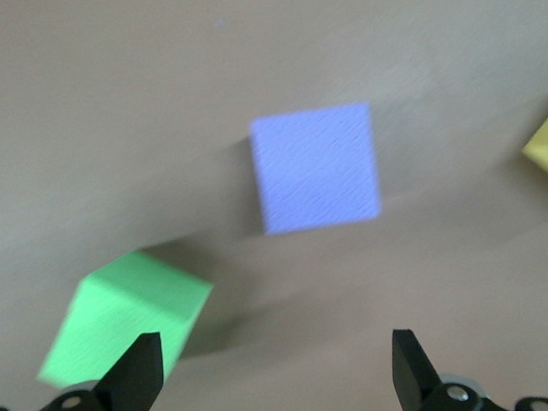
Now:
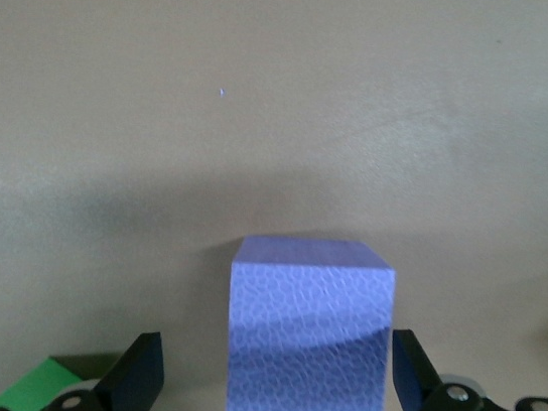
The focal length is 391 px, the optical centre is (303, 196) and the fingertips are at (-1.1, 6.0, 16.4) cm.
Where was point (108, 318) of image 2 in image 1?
[170, 215]
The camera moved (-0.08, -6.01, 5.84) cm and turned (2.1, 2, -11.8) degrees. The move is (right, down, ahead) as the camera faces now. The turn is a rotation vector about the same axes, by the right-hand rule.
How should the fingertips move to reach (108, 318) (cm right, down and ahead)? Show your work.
Match in image 1: (170, 215)
Lens distortion: small
Without the rotation = (170, 215) rotated by (-2.1, -2, 11.8) degrees = (152, 200)
Disparity in y = 200 − 318 = -118 px
Pixels from centre = 200 − 196 = 4 px
Depth = (focal length × move down − pixels from centre × move ahead) ÷ disparity = (391 × (-6.01) − 4 × 5.84) ÷ (-118) = (-2349.91 − 23.36) ÷ (-118) = -2373.27 ÷ (-118) = 20.1 cm
Right of the camera = (x − centre x) × depth ÷ focal length = (108 − 303) × 20.1 ÷ 391 = -10.0 cm
Down from the camera = (y − centre y) × depth ÷ focal length = (318 − 196) × 20.1 ÷ 391 = 6.3 cm
Offset = (right, down, depth) − fingertips = (-10.0, 6.3, 20.1) − (-1.1, 6.0, 16.4) = (-8.9, 0.3, 3.7) cm
Between the fingers? no
